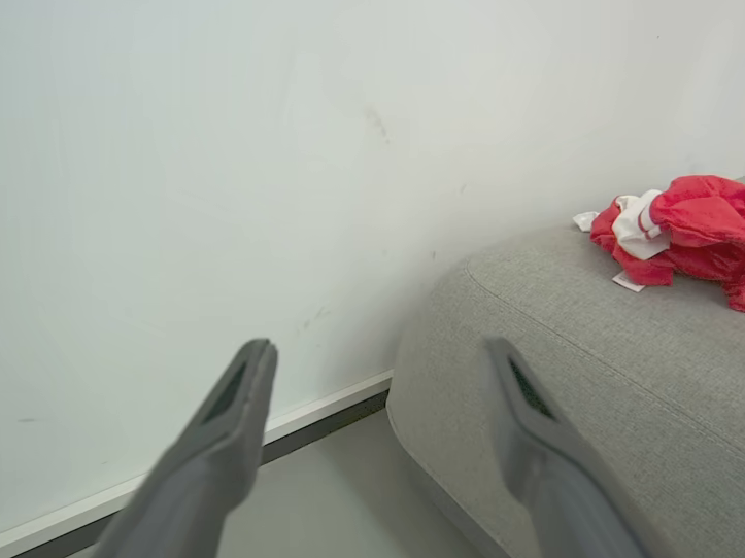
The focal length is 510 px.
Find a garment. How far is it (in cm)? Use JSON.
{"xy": [718, 222], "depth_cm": 40.4}
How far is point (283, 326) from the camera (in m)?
0.577
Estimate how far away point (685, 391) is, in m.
0.371
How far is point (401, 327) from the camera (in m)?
0.724
